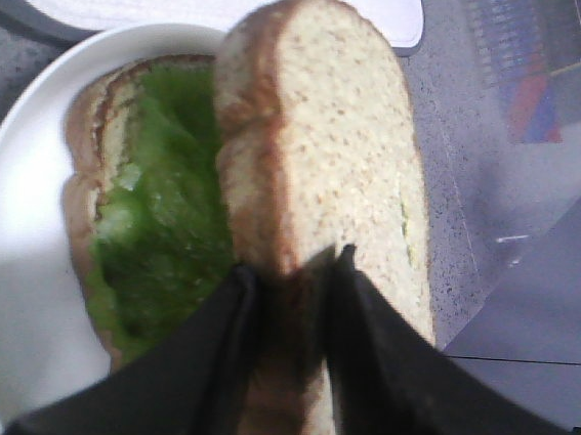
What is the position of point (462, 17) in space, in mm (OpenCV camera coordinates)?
(159, -185, 454)

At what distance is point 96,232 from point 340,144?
3.08 inches

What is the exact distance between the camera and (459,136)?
0.410 m

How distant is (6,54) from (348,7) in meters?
0.108

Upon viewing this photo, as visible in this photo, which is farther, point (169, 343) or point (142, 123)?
point (142, 123)

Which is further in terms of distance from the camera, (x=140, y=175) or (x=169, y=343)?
(x=140, y=175)

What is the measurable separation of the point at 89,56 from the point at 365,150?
3.62 inches

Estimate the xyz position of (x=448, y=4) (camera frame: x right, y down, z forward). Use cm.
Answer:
(13.9, -18.8, 43.4)

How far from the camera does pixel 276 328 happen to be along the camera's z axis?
0.369 feet

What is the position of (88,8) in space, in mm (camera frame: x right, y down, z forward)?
(-71, -73, 175)

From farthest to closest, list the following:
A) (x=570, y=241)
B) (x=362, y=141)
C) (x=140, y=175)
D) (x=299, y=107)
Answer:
(x=570, y=241) > (x=140, y=175) > (x=362, y=141) > (x=299, y=107)

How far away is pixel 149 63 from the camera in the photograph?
0.169m

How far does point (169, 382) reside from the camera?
0.233 feet

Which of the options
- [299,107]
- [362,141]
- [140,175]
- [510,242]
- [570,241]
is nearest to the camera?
[299,107]

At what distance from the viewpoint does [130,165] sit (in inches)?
6.11

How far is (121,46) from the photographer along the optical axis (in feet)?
0.547

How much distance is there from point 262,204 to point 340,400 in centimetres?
4.3

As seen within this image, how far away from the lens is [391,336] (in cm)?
8.7

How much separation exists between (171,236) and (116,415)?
0.099 meters

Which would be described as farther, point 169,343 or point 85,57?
point 85,57

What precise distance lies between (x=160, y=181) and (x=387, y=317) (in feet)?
0.298

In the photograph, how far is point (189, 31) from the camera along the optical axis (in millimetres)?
188

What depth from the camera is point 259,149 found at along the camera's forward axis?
10.7cm
